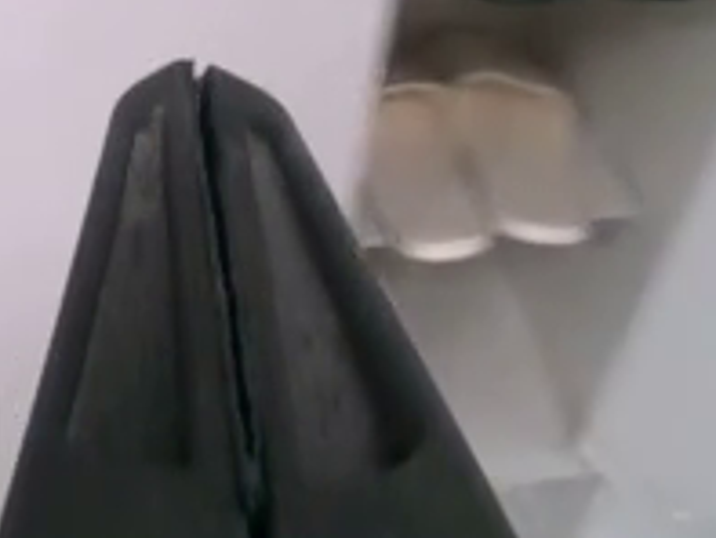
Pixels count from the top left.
* **cream slippers (x, y):** <488, 165>
* **distance camera to pixel <623, 321>:** 0.869 m
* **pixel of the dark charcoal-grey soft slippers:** not in frame
